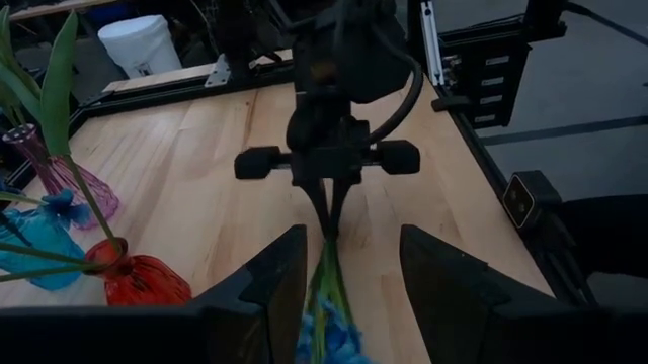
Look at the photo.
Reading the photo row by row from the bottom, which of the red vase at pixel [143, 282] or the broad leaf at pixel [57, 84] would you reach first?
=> The red vase
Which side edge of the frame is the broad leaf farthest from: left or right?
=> Right
